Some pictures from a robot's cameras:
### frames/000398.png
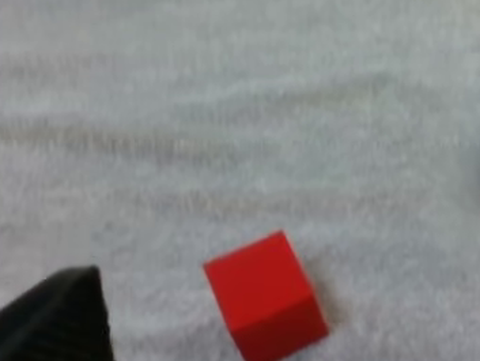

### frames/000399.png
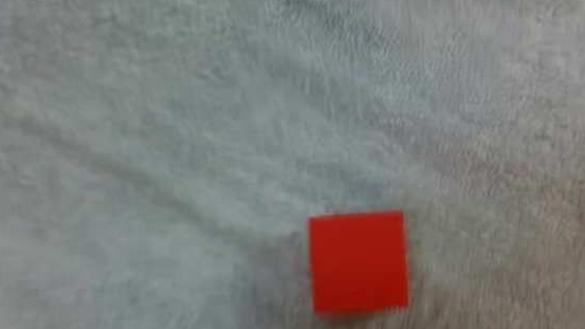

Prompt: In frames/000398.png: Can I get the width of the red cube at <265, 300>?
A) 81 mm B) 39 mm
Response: B)

